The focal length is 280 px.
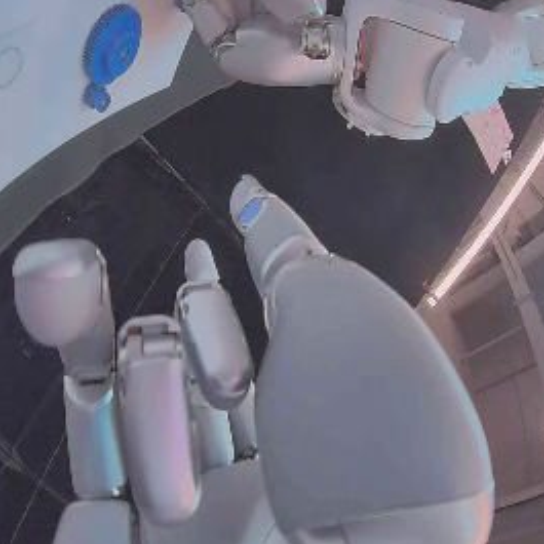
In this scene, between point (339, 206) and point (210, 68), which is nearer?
point (210, 68)

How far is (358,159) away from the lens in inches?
39.38

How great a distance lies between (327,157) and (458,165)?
584 millimetres

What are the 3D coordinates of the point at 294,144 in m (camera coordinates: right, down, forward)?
(0.082, -0.380, 0.988)

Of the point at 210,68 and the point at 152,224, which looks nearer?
the point at 210,68

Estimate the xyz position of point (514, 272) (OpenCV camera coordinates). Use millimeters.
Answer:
(2233, -34, 1960)

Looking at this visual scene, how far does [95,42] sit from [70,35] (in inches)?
0.90

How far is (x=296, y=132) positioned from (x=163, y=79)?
71.0 centimetres

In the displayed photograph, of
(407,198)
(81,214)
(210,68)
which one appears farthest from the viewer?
(407,198)

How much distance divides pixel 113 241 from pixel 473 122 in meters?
1.395

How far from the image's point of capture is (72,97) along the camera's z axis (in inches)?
7.49

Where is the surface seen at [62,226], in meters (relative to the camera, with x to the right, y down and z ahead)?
(-0.590, -0.109, 0.648)

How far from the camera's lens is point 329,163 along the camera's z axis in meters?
1.008

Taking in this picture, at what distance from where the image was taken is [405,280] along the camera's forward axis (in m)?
1.148

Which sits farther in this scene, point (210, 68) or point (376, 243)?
point (376, 243)

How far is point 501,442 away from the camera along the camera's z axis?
5.936 ft

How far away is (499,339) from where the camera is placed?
6.755ft

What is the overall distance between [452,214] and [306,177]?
0.664m

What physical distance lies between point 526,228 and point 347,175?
281.2 cm

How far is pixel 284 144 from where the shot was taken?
0.988m

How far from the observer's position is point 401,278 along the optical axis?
1.144m

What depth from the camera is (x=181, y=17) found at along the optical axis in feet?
0.869

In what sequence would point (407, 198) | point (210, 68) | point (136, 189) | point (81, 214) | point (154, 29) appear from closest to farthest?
point (154, 29) → point (210, 68) → point (81, 214) → point (136, 189) → point (407, 198)
